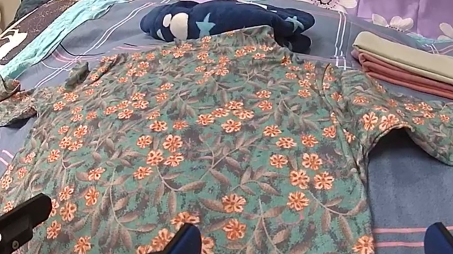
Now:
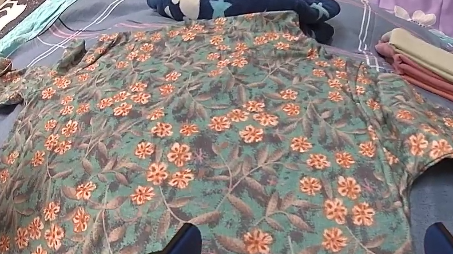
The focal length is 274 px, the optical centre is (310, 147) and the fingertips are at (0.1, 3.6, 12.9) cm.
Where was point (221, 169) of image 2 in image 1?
[206, 151]
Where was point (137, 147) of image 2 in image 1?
[138, 140]
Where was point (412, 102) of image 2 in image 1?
[371, 90]
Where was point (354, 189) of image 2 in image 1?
[316, 162]
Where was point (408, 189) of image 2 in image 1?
[365, 160]
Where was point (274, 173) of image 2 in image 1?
[248, 152]
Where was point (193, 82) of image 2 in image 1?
[183, 89]
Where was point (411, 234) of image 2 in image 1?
[367, 195]
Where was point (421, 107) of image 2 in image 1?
[380, 95]
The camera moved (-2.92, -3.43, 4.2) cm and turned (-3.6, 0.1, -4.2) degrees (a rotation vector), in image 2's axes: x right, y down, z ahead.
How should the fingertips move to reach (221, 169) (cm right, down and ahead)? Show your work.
In image 1: (206, 151)
Lens distortion: small
Without the rotation = (206, 151) rotated by (3.6, -0.1, 4.2) degrees = (206, 126)
Shift in y = 126 - 169 = -43 px
Pixels from centre = 126 - 147 = -21 px
Depth = (focal length * move down - pixels from centre * move ahead) / shift = (274 * (-3.43) - (-21) * 4.2) / (-43) = (-939.82 - (-88.2)) / (-43) = -851.62 / (-43) = 19.8 cm
Right of the camera: about -6.7 cm
Down from the camera: about 1.6 cm
From the fingertips = (right, down, depth) - fingertips = (-6.7, 1.6, 19.8) - (0.1, 3.6, 12.9) = (-6.8, -2.0, 6.9) cm
Between the fingers? no
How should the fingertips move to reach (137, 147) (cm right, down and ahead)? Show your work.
In image 1: (138, 140)
Lens distortion: too large to triangulate
Depth: about 19.0 cm
Right of the camera: about -14.1 cm
Down from the camera: about 0.0 cm
From the fingertips = (right, down, depth) - fingertips = (-14.1, 0.0, 19.0) - (0.1, 3.6, 12.9) = (-14.2, -3.6, 6.1) cm
Between the fingers? no
